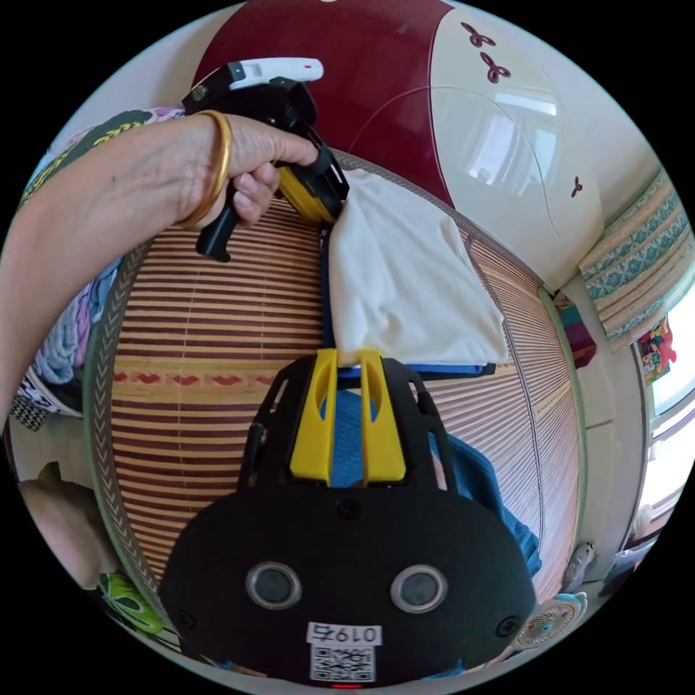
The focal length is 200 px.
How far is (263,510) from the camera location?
0.042 m

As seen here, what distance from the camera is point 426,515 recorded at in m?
0.042

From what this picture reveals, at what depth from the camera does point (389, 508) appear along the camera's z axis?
1.75 inches

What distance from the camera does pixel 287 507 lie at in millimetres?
44

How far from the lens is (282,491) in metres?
0.048

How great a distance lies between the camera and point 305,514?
43 millimetres

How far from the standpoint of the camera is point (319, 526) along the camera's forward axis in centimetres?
4.0

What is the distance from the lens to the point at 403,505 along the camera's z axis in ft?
0.147
